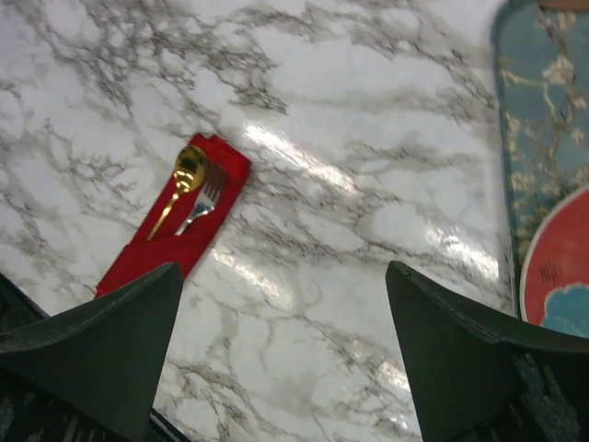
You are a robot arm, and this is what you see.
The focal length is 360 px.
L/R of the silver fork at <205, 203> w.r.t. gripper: Left.
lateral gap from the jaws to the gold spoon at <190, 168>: 10.8 centimeters to the left.
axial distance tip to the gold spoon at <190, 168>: 22.1 centimeters.
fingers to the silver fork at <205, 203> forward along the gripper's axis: 19.2 centimeters.
